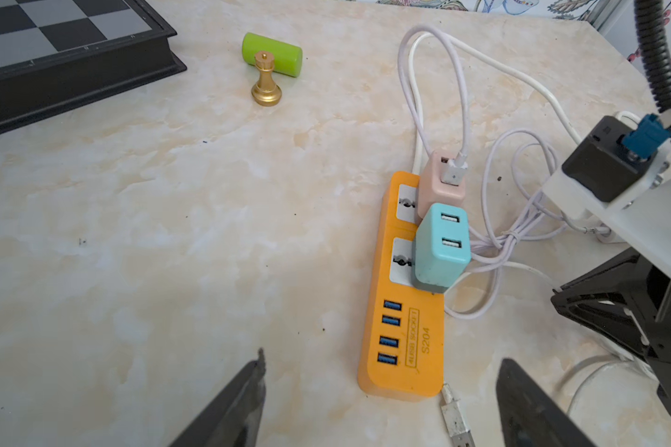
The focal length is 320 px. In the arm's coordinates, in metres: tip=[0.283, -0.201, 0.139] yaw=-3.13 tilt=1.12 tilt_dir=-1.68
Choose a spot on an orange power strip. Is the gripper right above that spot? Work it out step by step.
Orange power strip: at (401, 361)
Where the gripper would land: (334, 415)
Offset right in the image ≈ 0.034 m
Offset up in the image ≈ 0.025 m
Image right, in the arm's axes = (cos(yaw), sin(yaw)) = (cos(-3.13), sin(-3.13)) = (-1.000, -0.012)
Image up, in the arm's axes = (-sin(yaw), cos(yaw)) = (0.012, -1.000)
Move = offset right × image right + offset up × image up = 0.034 × (-1.000, -0.012) + 0.025 × (0.012, -1.000) = (-0.034, -0.025) m
Goal = tip + move = (0.283, -0.201) + (-0.034, -0.025) = (0.249, -0.226) m
Distance to move = √((-0.034)² + (-0.025)²) = 0.042 m
Lined up (within 0.02 m)? 0.042 ≥ 0.02, so no
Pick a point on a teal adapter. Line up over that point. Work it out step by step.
Teal adapter: at (441, 251)
Where the gripper would land: (334, 415)
Offset right in the image ≈ 0.046 m
Offset up in the image ≈ 0.070 m
Image right, in the arm's axes = (cos(yaw), sin(yaw)) = (cos(-3.13), sin(-3.13)) = (-1.000, -0.012)
Image up, in the arm's axes = (-sin(yaw), cos(yaw)) = (0.012, -1.000)
Move = offset right × image right + offset up × image up = 0.046 × (-1.000, -0.012) + 0.070 × (0.012, -1.000) = (-0.045, -0.071) m
Goal = tip + move = (0.283, -0.201) + (-0.045, -0.071) = (0.238, -0.272) m
Distance to move = √((-0.045)² + (-0.071)²) = 0.084 m
Lined up to begin with (within 0.02 m)? 0.084 ≥ 0.02, so no
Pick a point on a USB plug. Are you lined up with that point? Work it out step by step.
USB plug: at (460, 435)
Where the gripper would land: (334, 415)
Offset right in the image ≈ 0.083 m
Offset up in the image ≈ -0.009 m
Image right, in the arm's axes = (cos(yaw), sin(yaw)) = (cos(-3.13), sin(-3.13)) = (-1.000, -0.012)
Image up, in the arm's axes = (-sin(yaw), cos(yaw)) = (0.012, -1.000)
Move = offset right × image right + offset up × image up = 0.083 × (-1.000, -0.012) + (-0.009) × (0.012, -1.000) = (-0.083, 0.008) m
Goal = tip + move = (0.283, -0.201) + (-0.083, 0.008) = (0.200, -0.193) m
Distance to move = √((-0.083)² + 0.008²) = 0.083 m
Lined up (within 0.02 m)? 0.083 ≥ 0.02, so no
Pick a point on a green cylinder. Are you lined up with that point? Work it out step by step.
Green cylinder: at (289, 54)
Where the gripper would land: (334, 415)
Offset right in the image ≈ -0.079 m
Offset up in the image ≈ 0.299 m
Image right, in the arm's axes = (cos(yaw), sin(yaw)) = (cos(-3.13), sin(-3.13)) = (-1.000, -0.012)
Image up, in the arm's axes = (-sin(yaw), cos(yaw)) = (0.012, -1.000)
Move = offset right × image right + offset up × image up = -0.079 × (-1.000, -0.012) + 0.299 × (0.012, -1.000) = (0.083, -0.298) m
Goal = tip + move = (0.283, -0.201) + (0.083, -0.298) = (0.366, -0.499) m
Distance to move = √(0.083² + (-0.298)²) = 0.309 m
Lined up (within 0.02 m)? 0.309 ≥ 0.02, so no
